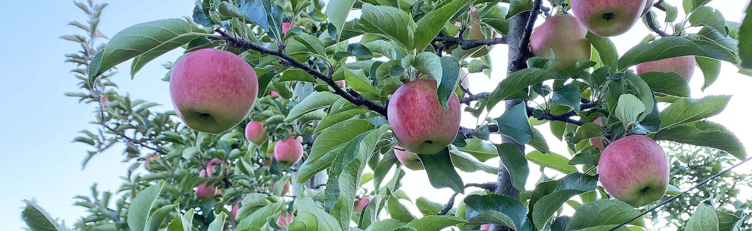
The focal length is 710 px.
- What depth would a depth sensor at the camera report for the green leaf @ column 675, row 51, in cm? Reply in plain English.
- It's roughly 64.3 centimeters from the lens.
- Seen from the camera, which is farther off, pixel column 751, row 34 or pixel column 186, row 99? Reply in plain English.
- Pixel column 186, row 99 sits farther back.
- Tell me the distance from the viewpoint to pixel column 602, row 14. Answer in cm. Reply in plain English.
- Pixel column 602, row 14 sits about 63.7 centimeters away.
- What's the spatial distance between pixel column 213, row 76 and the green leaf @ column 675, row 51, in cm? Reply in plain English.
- 40.9 centimeters or so.
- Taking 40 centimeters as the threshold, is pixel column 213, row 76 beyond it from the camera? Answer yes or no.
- yes
